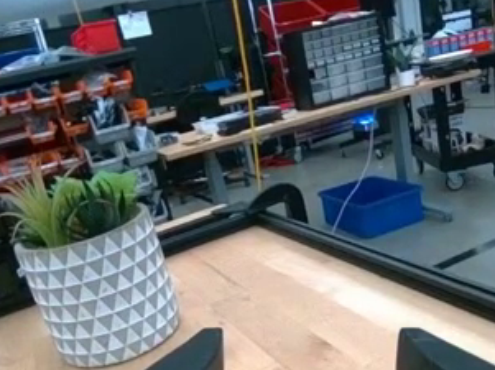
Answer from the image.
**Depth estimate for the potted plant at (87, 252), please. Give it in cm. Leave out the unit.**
45.8

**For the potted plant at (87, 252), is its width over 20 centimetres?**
No

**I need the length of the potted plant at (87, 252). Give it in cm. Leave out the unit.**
18.0

